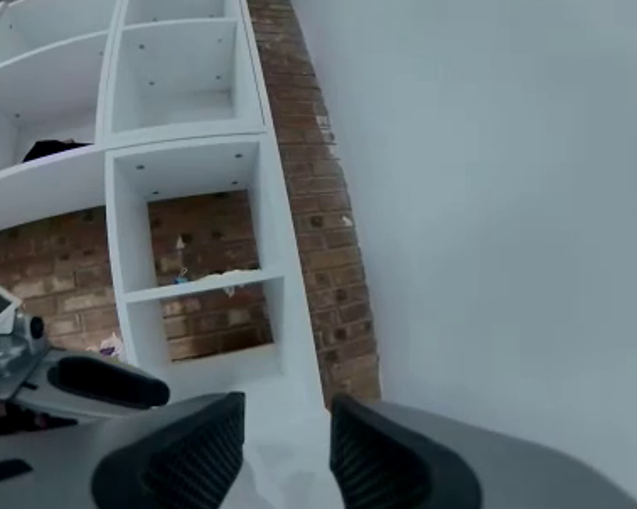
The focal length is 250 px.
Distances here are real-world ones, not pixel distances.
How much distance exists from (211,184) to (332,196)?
1.275 ft

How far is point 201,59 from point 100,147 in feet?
1.25

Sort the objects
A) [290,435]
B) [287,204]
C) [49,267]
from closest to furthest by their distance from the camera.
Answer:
1. [290,435]
2. [287,204]
3. [49,267]

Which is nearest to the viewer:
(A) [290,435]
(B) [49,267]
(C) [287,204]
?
(A) [290,435]

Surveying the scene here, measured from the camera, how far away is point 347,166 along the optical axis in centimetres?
79.2

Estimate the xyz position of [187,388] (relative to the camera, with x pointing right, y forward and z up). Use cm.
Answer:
(-30.4, 50.8, -32.0)

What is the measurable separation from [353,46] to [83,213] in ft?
2.93

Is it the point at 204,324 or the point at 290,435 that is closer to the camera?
the point at 290,435

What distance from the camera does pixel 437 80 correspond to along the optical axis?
1.431 feet

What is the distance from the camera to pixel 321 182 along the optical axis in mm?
794

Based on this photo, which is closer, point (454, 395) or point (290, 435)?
point (290, 435)

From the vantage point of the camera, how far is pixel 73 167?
0.32m

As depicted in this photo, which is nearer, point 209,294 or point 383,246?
point 209,294

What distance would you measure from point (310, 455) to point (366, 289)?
1.853 feet

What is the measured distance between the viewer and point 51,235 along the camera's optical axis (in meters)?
0.48

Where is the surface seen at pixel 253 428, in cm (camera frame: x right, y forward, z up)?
(-9.9, 35.2, -28.4)

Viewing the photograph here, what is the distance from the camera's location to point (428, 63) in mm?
440

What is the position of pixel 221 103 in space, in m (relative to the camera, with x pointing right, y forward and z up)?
(-0.267, 0.648, 0.442)

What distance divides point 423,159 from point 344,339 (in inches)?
21.08

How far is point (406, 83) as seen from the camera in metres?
0.51

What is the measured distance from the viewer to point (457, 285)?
1.597ft

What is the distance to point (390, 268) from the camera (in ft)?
2.25

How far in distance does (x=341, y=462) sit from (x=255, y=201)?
525 mm
